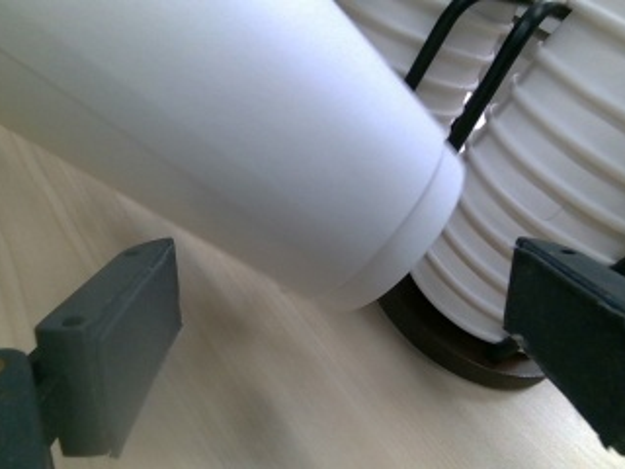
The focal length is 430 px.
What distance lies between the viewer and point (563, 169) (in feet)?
0.458

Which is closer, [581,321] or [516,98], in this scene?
[581,321]

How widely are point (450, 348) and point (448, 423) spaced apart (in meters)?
0.029

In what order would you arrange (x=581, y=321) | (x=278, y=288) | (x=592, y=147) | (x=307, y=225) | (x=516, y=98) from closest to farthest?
(x=581, y=321) < (x=307, y=225) < (x=592, y=147) < (x=516, y=98) < (x=278, y=288)

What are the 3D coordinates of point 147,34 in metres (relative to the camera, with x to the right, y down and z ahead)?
(-0.031, -0.037, 0.078)

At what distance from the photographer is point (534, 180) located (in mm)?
147

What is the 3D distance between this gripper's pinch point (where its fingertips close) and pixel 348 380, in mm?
68

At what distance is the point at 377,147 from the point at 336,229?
0.020 m

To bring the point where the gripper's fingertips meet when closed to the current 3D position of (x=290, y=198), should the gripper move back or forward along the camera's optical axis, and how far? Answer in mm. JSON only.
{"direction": "back", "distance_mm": 20}

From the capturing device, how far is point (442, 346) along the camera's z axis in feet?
0.583

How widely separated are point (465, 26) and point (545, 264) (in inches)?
4.85

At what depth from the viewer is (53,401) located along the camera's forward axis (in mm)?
62

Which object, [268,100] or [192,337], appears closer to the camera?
[268,100]

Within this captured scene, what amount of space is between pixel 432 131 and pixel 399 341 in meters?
0.107

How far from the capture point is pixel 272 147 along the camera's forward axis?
8.8 cm

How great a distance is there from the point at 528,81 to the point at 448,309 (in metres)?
0.092

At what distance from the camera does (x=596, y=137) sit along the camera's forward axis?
0.132 m

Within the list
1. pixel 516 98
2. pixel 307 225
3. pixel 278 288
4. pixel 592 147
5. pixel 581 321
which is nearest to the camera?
pixel 581 321

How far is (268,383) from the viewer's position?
14.7 cm

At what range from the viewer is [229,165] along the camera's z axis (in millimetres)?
89

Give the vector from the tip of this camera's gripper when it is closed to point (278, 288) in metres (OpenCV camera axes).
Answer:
(-0.022, 0.017, 0.069)

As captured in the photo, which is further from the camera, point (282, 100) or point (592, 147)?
point (592, 147)

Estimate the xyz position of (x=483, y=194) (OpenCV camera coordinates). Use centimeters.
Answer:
(6.5, -1.5, 16.2)

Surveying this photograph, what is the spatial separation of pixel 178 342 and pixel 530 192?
13.3cm

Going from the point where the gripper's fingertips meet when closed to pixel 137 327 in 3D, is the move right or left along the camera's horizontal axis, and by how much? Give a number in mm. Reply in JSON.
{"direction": "left", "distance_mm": 38}

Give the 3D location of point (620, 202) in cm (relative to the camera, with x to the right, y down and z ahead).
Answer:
(9.7, -1.0, 13.5)

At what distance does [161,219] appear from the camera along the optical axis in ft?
0.610
